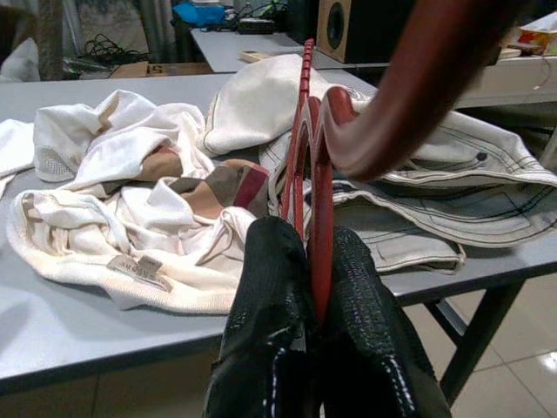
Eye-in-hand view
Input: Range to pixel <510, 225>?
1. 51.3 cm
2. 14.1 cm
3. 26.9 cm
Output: 3
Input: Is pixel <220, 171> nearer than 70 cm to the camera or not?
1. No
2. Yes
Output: 2
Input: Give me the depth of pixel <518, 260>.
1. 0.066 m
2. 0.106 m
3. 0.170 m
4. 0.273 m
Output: 4
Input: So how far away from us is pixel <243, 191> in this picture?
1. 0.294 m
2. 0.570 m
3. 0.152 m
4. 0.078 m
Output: 1
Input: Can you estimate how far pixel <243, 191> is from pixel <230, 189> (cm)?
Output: 1.4 cm
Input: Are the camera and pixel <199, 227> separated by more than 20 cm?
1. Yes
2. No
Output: 1
